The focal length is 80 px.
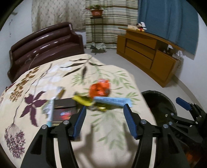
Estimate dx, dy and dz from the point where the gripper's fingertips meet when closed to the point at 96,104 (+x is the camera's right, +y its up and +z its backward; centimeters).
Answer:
(-1.8, -0.3, -3.3)

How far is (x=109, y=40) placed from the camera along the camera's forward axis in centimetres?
189.1

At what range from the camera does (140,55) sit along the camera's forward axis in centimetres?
122.0

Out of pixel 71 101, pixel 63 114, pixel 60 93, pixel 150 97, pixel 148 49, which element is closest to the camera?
pixel 63 114

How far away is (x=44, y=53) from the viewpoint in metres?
1.25

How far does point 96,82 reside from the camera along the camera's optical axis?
235 mm

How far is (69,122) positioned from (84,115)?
3.6cm

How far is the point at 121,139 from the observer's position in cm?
12.4

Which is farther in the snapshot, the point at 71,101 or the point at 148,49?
the point at 148,49

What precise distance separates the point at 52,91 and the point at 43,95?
37mm

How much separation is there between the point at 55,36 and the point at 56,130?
2249 mm

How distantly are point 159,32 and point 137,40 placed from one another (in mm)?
620

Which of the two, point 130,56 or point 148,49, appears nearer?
point 148,49

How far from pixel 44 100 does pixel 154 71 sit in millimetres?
1356

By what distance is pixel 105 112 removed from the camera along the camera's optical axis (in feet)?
0.55

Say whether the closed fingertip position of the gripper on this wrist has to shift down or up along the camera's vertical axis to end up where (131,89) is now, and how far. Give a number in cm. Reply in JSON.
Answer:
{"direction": "up", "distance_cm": 2.7}

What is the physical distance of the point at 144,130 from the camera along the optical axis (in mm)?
61

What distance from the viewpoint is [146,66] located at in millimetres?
1207

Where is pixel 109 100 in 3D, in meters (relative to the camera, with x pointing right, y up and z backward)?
(0.010, -0.027, -0.160)

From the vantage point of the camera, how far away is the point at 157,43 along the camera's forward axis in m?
0.82

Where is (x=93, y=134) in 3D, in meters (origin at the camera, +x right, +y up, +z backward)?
(-0.022, -0.092, -0.132)

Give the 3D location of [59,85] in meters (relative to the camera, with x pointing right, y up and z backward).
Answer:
(-0.145, 0.006, -0.225)

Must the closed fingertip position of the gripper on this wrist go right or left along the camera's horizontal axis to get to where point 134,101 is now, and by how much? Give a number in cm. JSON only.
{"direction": "right", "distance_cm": 7.2}

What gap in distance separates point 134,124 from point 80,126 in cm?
6.3

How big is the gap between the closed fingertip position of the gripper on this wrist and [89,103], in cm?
4.9

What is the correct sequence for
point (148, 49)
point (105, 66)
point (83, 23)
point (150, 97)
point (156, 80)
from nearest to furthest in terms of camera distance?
1. point (105, 66)
2. point (150, 97)
3. point (148, 49)
4. point (156, 80)
5. point (83, 23)
